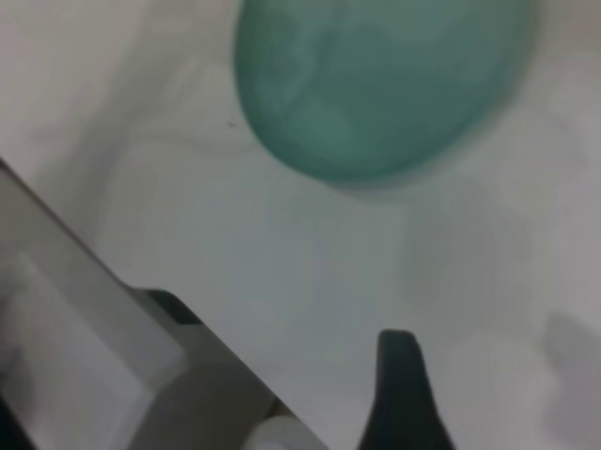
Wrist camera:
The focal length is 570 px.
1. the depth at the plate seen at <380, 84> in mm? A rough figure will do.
367 millimeters.
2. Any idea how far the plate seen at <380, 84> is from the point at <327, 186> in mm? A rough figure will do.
73 millimeters.
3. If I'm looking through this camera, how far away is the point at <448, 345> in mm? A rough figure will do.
323 millimeters.
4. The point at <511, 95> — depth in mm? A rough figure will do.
324 millimeters.
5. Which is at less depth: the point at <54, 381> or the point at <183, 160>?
The point at <183, 160>.
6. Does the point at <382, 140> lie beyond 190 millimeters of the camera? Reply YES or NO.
YES.
